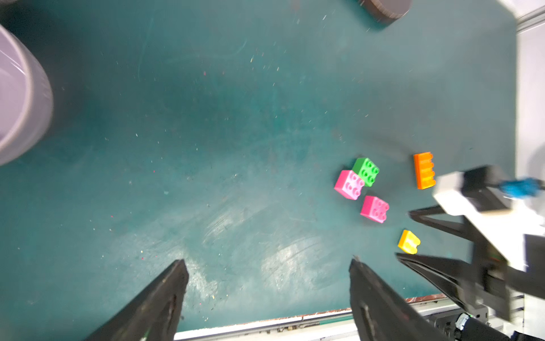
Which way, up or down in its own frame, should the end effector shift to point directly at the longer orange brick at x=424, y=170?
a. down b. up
a
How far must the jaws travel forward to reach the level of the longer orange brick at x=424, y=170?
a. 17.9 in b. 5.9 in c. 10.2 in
c
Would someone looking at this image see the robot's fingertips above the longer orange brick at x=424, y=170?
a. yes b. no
b
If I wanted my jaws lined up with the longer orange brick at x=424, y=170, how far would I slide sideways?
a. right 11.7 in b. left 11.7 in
a
